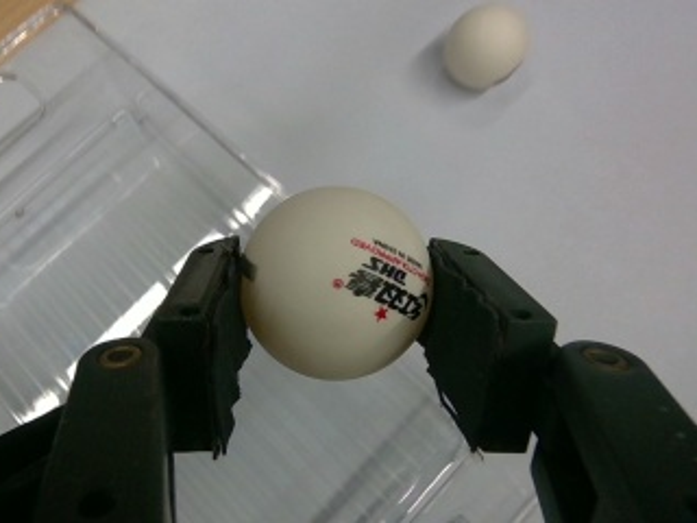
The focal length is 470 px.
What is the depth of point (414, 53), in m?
0.265
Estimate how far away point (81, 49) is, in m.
0.276
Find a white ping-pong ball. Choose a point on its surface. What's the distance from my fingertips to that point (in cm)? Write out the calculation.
Where the fingertips would meet: at (330, 293), depth ≈ 11.4 cm
White ping-pong ball: at (336, 282), depth ≈ 8.5 cm
Forward = object depth − fingertip depth = 8.5 − 11.4 = -2.9 cm
Right of the fingertips ≈ -0.1 cm
Down from the fingertips ≈ -0.4 cm
Distance = √(forward² + right² + down²) = √((-2.9)² + (-0.1)² + (-0.4)²) = 2.9 cm
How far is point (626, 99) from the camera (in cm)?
25.2
